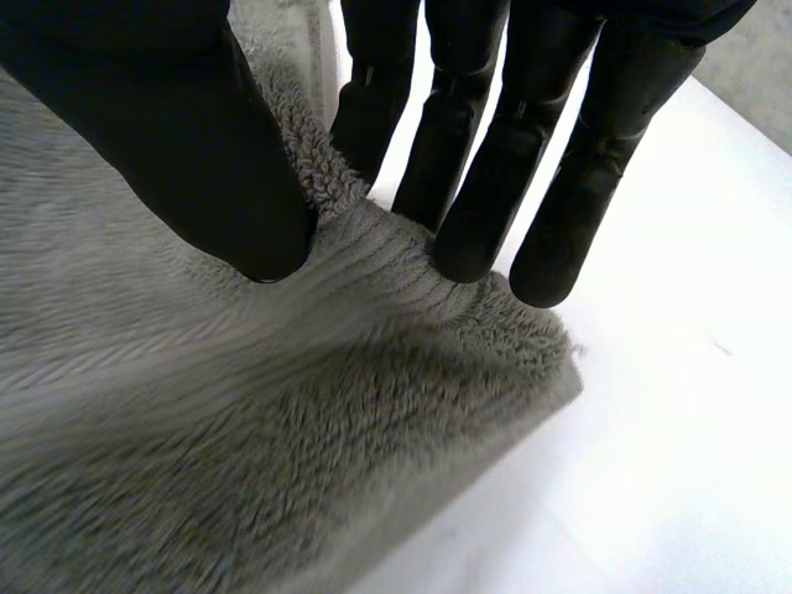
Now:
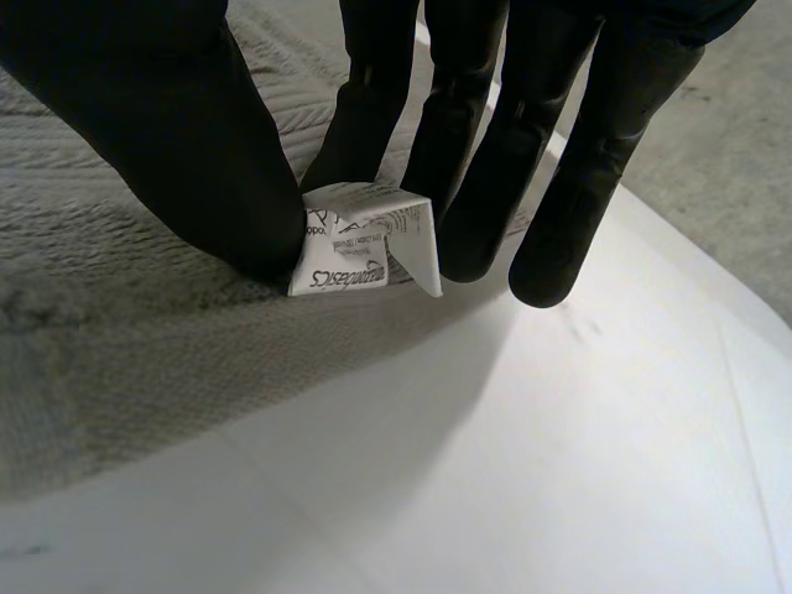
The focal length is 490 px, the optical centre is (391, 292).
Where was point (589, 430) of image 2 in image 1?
[740, 467]
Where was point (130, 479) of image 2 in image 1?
[477, 493]
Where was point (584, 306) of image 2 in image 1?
[749, 349]
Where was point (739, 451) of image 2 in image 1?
out of view
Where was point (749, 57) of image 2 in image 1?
out of view
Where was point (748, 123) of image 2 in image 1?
out of view
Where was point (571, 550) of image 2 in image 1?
[716, 556]
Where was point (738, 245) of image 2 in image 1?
out of view
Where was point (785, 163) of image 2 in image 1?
out of view
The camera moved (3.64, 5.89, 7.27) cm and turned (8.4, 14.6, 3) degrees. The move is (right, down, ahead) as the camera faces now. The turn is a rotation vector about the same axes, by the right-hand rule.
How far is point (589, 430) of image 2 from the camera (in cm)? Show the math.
Match in image 1: (740, 467)
Lens distortion: small
With the camera's turn undone = (740, 467) rotated by (-8.4, -14.6, -3) degrees = (601, 508)
Disparity in y = 508 − 430 = 78 px
Pixels from centre = 508 − 292 = 216 px
Depth = (focal length × move down − pixels from centre × move ahead) ÷ disparity = (490 × 5.89 − 216 × 7.27) ÷ 78 = (2886.1 − 1570.32) ÷ 78 = 1315.78 ÷ 78 = 16.9 cm
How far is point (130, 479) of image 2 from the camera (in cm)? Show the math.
Match in image 1: (477, 493)
Lens distortion: small
With the camera's turn undone = (477, 493) rotated by (-8.4, -14.6, -3) degrees = (366, 577)
Disparity in x = 366 − 130 = 236 px
Pixels from centre = 366 − 391 = -25 px
Depth = (focal length × move right − pixels from centre × move ahead) ÷ disparity = (490 × 3.64 − (-25) × 7.27) ÷ 236 = (1783.6 − (-181.75)) ÷ 236 = 1965.35 ÷ 236 = 8.3 cm
